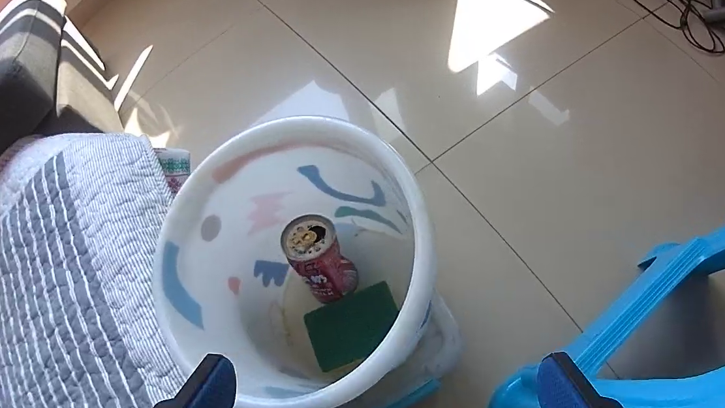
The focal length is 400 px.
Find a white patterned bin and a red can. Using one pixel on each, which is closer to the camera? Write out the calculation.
White patterned bin: at (176, 284), depth ≈ 25.1 cm
Red can: at (319, 261), depth ≈ 31.9 cm
Compare the depths: 25.1 < 31.9
Closer to the camera: white patterned bin
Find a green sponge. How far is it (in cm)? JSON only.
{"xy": [353, 326], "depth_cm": 35.8}
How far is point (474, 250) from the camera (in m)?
0.531
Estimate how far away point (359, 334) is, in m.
0.355
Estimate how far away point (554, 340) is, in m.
0.478
